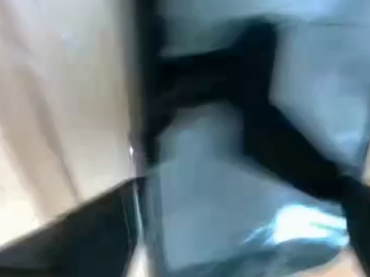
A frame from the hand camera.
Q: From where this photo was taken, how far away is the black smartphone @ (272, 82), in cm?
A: approximately 10.7 cm
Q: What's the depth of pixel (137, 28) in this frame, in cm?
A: approximately 10.6 cm
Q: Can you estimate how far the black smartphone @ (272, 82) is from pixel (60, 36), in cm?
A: approximately 7.4 cm
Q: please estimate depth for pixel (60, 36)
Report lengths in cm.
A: approximately 11.8 cm
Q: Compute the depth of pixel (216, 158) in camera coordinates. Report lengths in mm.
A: approximately 116 mm
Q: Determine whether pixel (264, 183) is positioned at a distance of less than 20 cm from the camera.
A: yes
